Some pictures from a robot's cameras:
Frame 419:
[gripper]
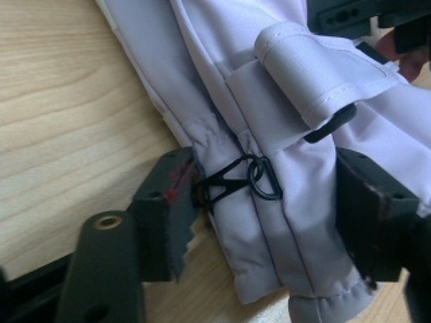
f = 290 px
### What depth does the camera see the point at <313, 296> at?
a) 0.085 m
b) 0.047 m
a

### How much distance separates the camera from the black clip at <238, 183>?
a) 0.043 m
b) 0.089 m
b

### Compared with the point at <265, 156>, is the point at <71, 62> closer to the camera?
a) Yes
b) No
b

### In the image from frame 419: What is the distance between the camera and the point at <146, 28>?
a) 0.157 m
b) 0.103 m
b

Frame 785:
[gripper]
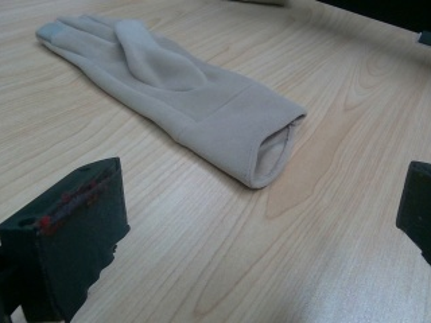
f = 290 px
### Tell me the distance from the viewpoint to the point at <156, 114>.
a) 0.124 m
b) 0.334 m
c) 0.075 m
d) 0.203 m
d

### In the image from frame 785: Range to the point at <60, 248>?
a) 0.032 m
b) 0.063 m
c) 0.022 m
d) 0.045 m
b

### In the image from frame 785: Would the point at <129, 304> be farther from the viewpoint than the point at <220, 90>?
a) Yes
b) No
b

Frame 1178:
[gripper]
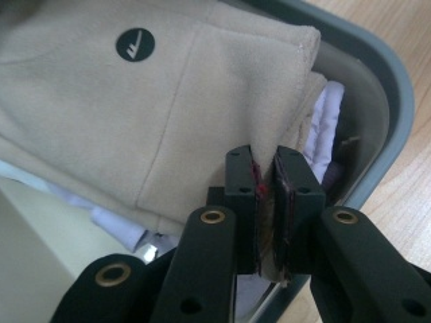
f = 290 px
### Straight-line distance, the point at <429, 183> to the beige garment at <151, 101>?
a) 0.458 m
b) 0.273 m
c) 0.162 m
c

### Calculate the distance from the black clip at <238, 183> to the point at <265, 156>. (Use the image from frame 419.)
0.012 m

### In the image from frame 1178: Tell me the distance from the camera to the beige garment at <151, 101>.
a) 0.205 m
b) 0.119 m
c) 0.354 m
b

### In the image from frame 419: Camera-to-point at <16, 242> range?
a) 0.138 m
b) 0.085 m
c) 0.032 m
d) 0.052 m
b

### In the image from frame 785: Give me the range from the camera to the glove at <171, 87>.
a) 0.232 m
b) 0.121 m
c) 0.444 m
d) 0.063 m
a

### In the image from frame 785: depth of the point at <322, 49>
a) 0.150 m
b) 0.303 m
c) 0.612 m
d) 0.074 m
b

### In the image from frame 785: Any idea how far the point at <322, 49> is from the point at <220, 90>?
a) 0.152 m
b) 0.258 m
a

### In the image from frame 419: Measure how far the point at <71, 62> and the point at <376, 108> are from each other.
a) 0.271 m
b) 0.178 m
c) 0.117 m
c

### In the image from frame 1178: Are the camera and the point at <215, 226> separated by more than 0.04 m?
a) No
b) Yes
b

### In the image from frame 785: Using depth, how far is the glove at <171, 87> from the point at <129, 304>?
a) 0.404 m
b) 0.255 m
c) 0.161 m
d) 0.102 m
c

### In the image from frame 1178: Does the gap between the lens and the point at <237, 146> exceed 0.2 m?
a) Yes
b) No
b

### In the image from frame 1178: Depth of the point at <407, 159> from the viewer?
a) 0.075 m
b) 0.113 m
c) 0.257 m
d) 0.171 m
d

